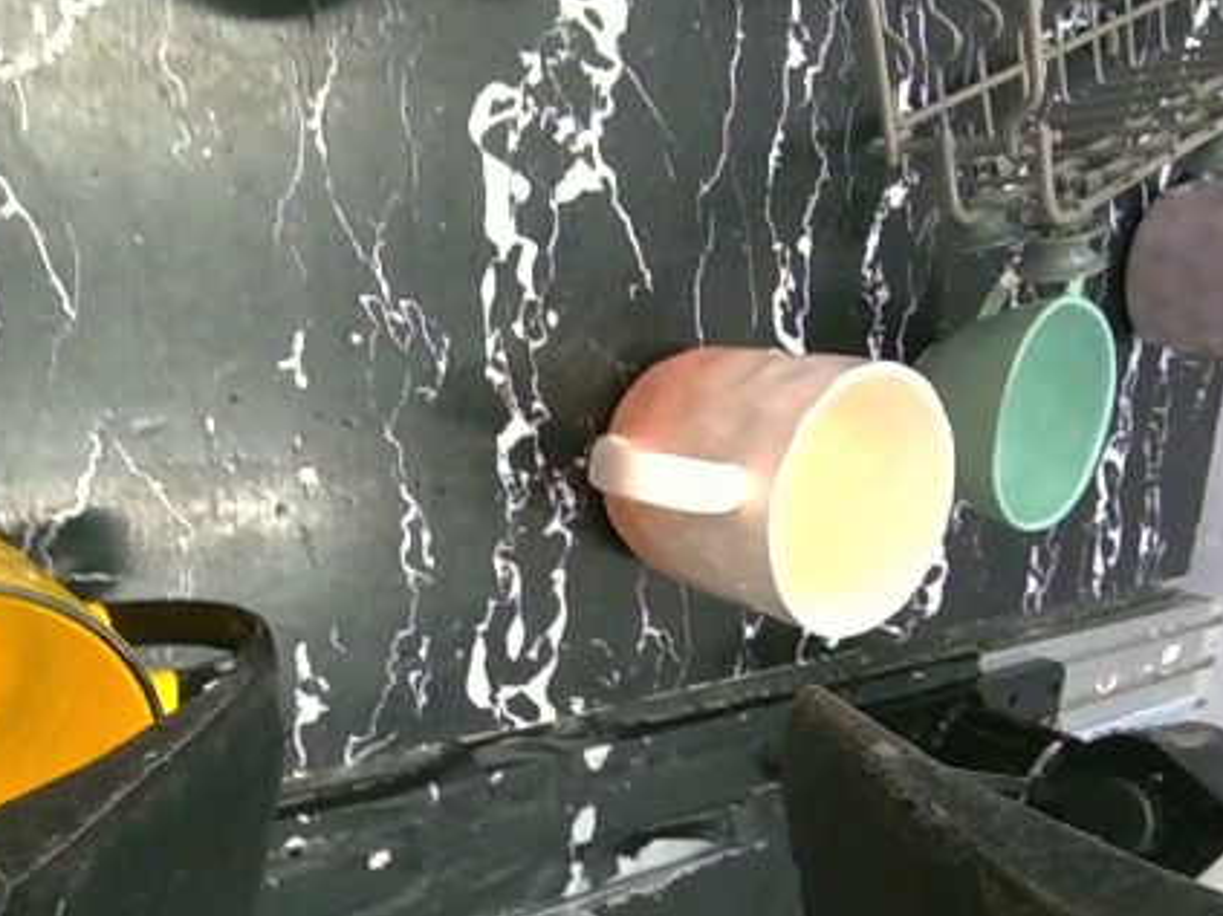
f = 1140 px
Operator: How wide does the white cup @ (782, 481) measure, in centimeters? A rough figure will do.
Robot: 8 centimeters
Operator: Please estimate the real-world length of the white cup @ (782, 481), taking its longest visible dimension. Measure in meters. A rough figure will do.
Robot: 0.12 meters
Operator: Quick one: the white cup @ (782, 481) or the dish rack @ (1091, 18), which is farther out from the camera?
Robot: The dish rack
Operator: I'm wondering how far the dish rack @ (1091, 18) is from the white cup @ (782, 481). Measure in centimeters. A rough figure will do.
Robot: 34 centimeters
